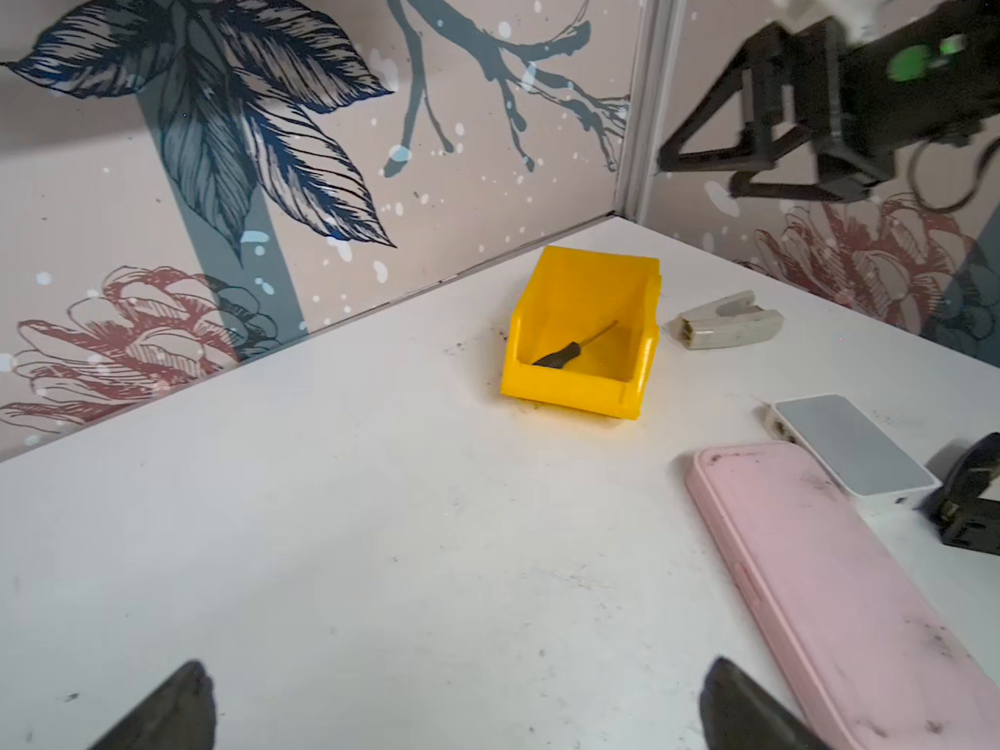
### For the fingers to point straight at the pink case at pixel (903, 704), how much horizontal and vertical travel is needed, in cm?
right by 23.2, then down by 15.5

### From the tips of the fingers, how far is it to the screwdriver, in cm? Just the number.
44.8

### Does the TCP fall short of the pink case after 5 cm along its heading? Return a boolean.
true

